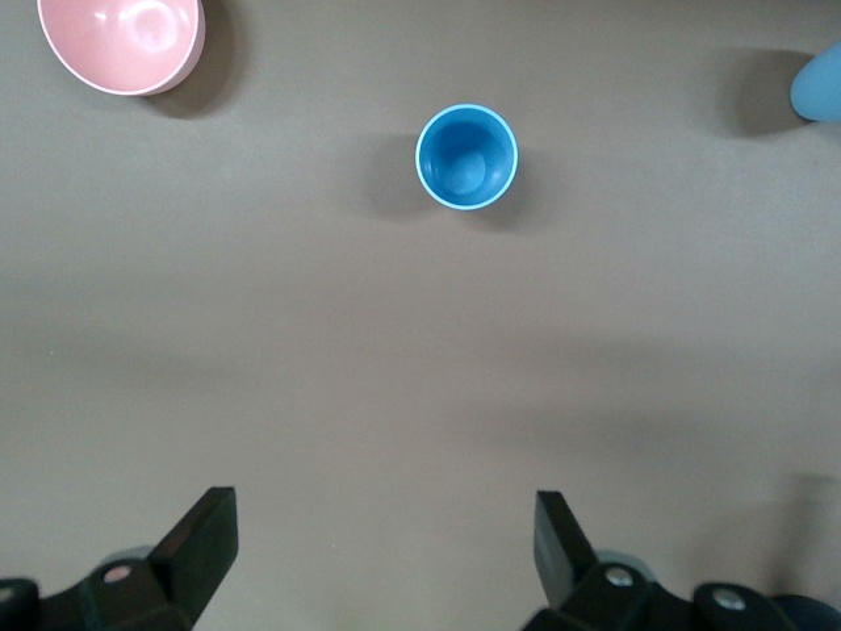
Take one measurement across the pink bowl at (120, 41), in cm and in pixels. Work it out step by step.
True size ≈ 12.4 cm
Opposite edges: (51, 47), (203, 47)
Apparent size = 203 - 51 = 152 px
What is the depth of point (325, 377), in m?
0.538
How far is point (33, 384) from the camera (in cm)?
54.8
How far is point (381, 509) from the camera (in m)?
0.568
